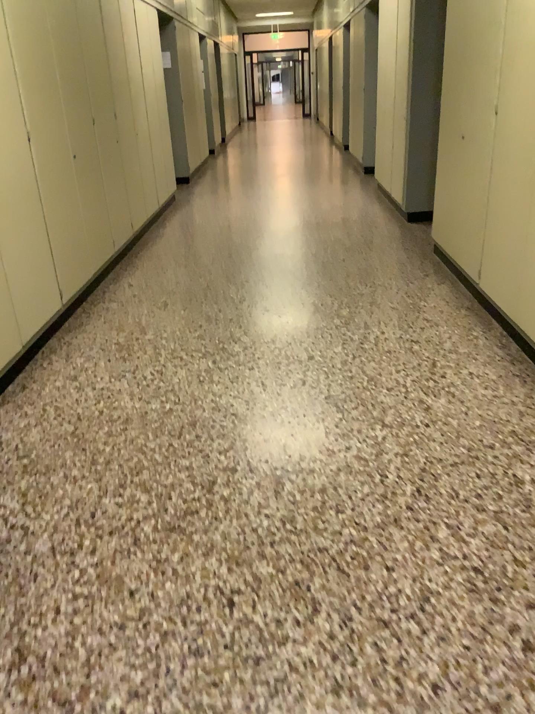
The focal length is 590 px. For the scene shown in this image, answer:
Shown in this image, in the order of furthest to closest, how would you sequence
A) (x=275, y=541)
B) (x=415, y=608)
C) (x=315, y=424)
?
1. (x=315, y=424)
2. (x=275, y=541)
3. (x=415, y=608)

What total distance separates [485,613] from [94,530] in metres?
1.25

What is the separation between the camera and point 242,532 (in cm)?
197

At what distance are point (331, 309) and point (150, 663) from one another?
2.58m

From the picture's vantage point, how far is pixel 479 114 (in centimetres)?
346

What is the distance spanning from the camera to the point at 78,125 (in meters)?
4.11

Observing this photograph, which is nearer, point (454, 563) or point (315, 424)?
point (454, 563)

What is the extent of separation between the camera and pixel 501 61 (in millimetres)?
3012

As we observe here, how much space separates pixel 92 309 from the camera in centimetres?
398

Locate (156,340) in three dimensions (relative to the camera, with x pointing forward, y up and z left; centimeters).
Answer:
(345, 5, 64)

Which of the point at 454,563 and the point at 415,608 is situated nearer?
the point at 415,608

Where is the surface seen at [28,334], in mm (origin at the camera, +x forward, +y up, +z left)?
(3207, 78, 1288)

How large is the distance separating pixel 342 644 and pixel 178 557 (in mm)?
585

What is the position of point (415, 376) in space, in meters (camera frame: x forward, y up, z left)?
(2.88, -0.13, -0.72)

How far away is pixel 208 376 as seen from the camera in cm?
300

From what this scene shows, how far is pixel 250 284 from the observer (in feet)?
14.1

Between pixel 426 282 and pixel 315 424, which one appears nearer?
pixel 315 424

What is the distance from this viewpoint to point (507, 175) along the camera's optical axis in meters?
3.07

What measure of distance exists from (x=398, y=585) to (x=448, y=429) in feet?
2.93

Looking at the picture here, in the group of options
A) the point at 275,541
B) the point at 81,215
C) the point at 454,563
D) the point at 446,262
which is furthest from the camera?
the point at 446,262

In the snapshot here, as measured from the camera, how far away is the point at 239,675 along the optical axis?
4.90 ft

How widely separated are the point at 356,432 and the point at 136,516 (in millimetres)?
953

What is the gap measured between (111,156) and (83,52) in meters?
0.77
